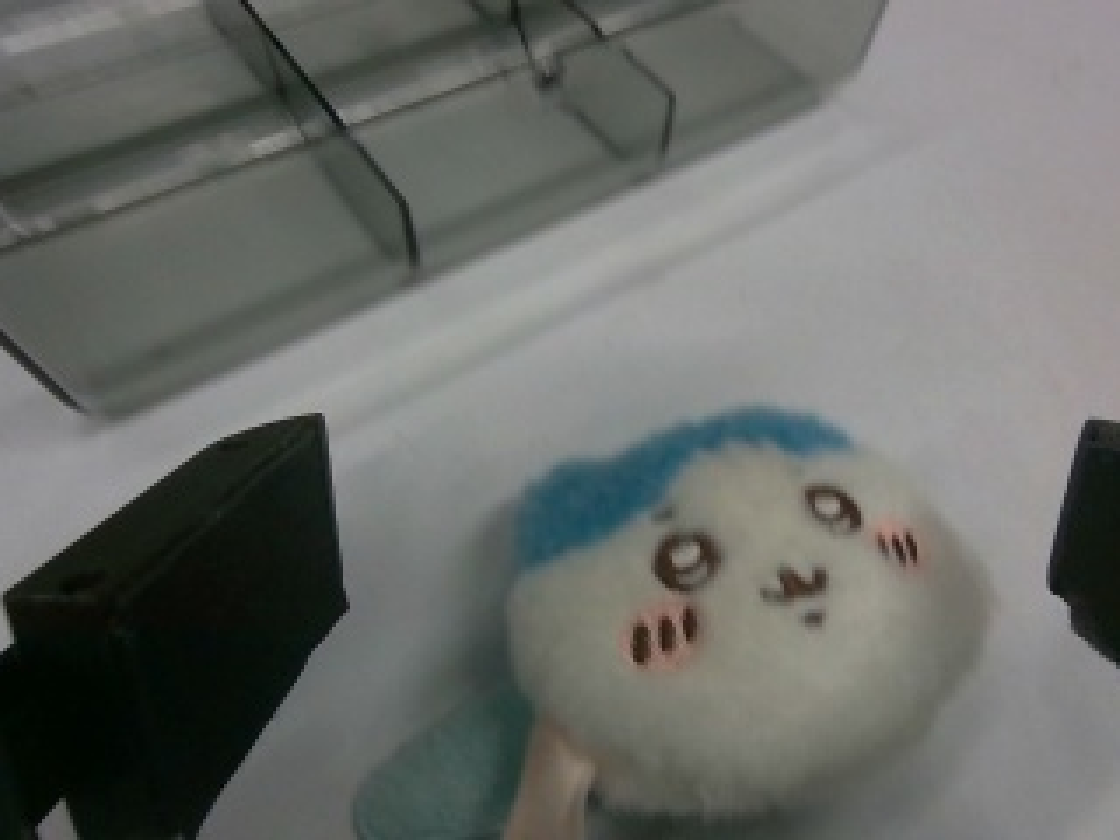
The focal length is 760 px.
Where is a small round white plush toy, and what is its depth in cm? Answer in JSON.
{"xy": [750, 610], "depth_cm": 9.0}
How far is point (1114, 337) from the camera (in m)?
0.161
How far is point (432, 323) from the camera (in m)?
0.150
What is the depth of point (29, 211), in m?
0.151
